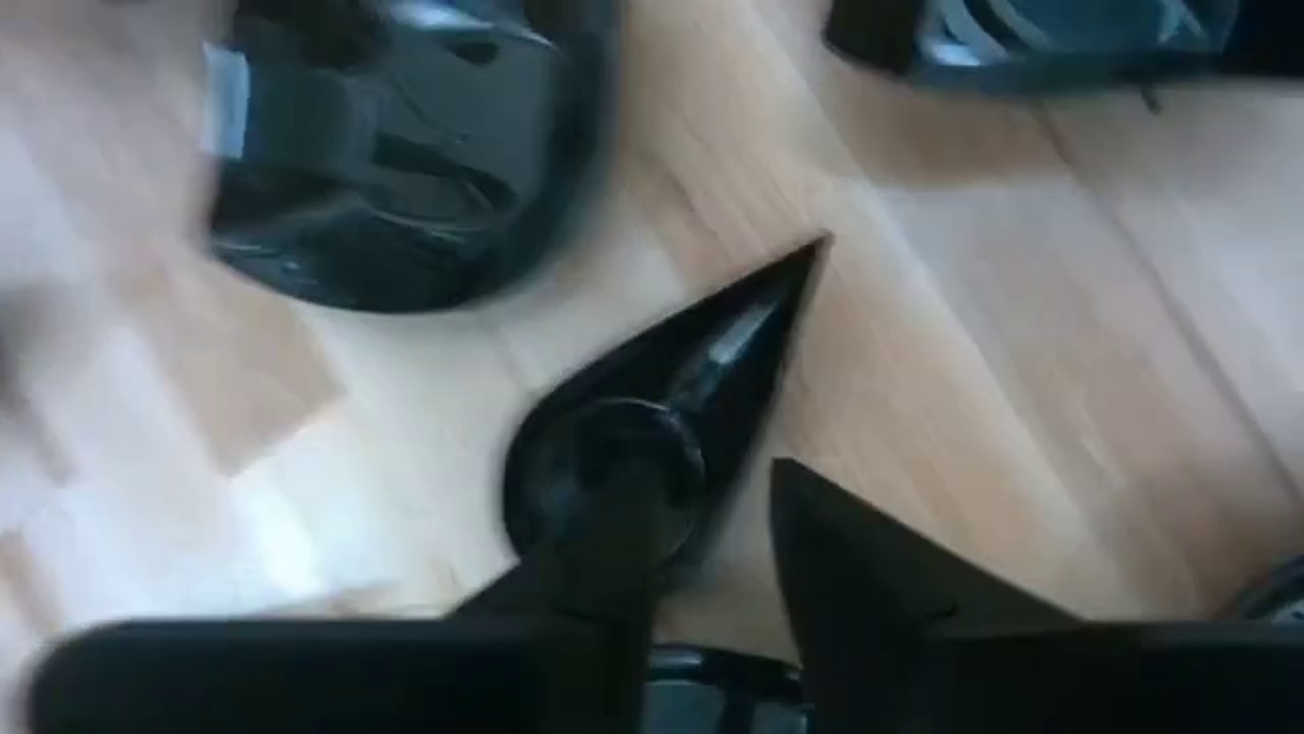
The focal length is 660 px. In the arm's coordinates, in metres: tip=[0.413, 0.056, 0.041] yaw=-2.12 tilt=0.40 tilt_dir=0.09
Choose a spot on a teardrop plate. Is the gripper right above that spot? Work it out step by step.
Teardrop plate: at (663, 410)
Spot straight below the gripper: (739, 451)
Error right in the image ≈ -0.017 m
Error up in the image ≈ 0.008 m
Image right, in the arm's axes = (cos(yaw), sin(yaw)) = (cos(-2.12), sin(-2.12)) = (-0.522, -0.853)
Image up, in the arm's axes = (-sin(yaw), cos(yaw)) = (0.853, -0.522)
Move = error right × image right + error up × image up = -0.017 × (-0.522, -0.853) + 0.008 × (0.853, -0.522) = (0.016, 0.010) m
Goal = tip + move = (0.413, 0.056) + (0.016, 0.010) = (0.429, 0.066) m
Distance to move = √(0.016² + 0.010²) = 0.019 m
Lined up (within 0.02 m)? 0.019 < 0.02, so yes
